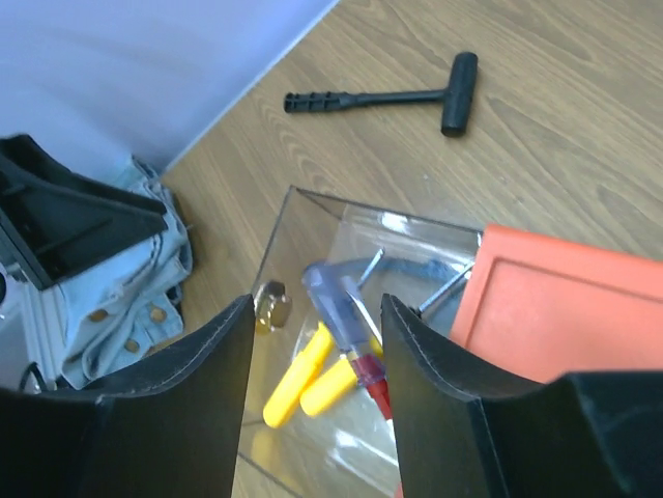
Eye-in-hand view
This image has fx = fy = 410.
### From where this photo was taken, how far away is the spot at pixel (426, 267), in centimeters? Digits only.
34.4

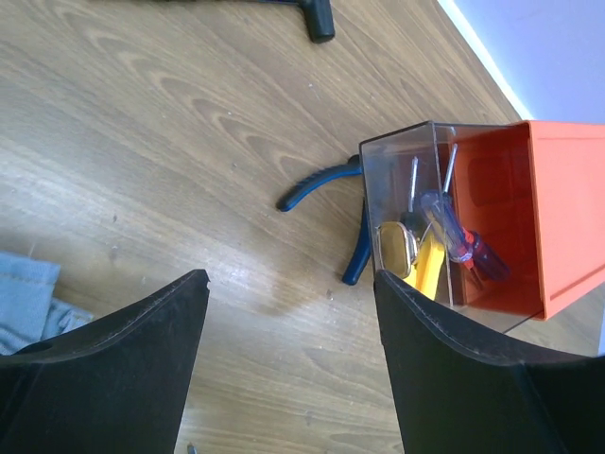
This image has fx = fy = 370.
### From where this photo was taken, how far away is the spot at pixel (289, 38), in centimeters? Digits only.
33.6

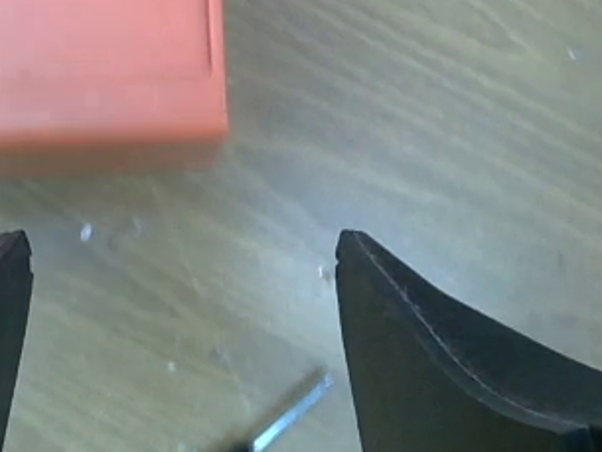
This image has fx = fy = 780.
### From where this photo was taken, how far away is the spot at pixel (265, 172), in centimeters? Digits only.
32.2

